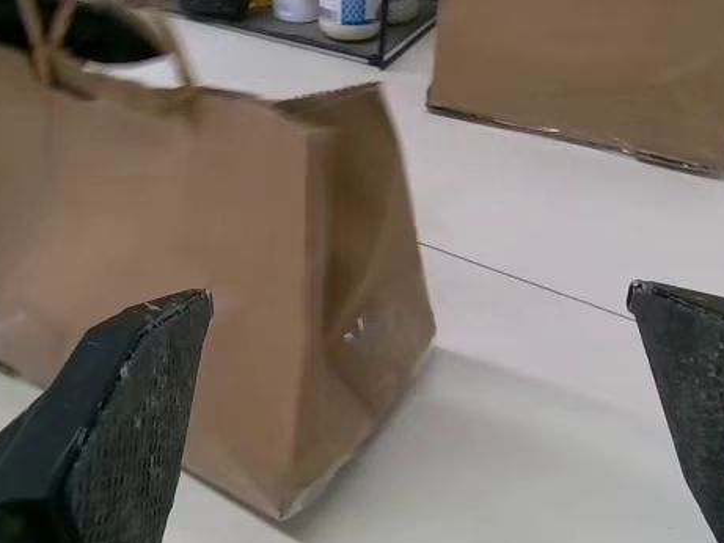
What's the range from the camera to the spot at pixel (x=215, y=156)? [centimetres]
18.2 centimeters.
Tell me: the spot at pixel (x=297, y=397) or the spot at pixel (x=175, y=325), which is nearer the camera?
The spot at pixel (x=175, y=325).
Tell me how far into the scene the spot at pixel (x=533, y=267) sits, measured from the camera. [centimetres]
33.4 centimeters.
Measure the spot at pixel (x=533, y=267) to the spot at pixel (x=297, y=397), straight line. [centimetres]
18.5 centimeters.
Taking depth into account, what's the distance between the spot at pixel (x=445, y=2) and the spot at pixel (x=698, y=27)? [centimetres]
16.3 centimeters.
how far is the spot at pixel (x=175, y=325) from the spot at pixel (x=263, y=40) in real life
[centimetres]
52.7 centimeters.
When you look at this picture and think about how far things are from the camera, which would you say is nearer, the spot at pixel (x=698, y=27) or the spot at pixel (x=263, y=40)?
The spot at pixel (x=698, y=27).
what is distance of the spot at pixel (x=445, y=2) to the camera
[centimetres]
42.5 centimeters.
